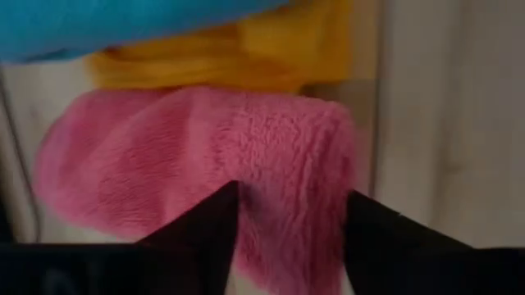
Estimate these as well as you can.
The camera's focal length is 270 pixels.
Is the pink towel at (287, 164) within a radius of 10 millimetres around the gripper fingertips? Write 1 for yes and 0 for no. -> 0
